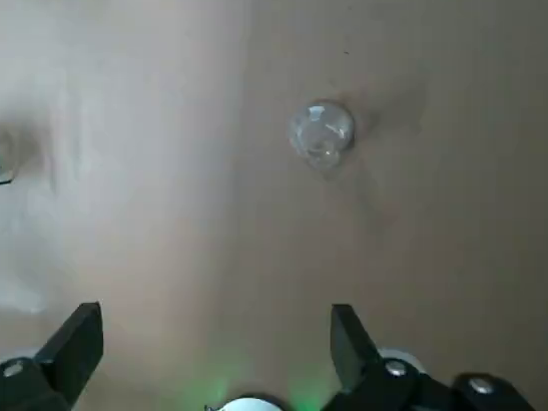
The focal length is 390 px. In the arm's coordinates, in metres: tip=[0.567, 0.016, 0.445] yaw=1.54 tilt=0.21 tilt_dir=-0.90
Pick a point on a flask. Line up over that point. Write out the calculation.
Flask: at (323, 131)
Going straight down, the gripper lands at: (284, 135)
Gap right in the image: about 0.056 m
Gap up in the image: about 0.006 m
Image right, in the arm's axes = (cos(yaw), sin(yaw)) = (cos(1.54), sin(1.54)) = (0.031, 1.000)
Image up, in the arm's axes = (-sin(yaw), cos(yaw)) = (-1.000, 0.031)
Move = gap right * image right + gap up * image up = 0.056 * (0.031, 1.000) + 0.006 * (-1.000, 0.031) = (-0.004, 0.056) m
Target = tip + move = (0.567, 0.016) + (-0.004, 0.056) = (0.563, 0.072) m
Distance to move = sqrt((-0.004)^2 + 0.056^2) = 0.056 m
Lined up before moving (within 0.02 m)? 0.056 >= 0.02, so no
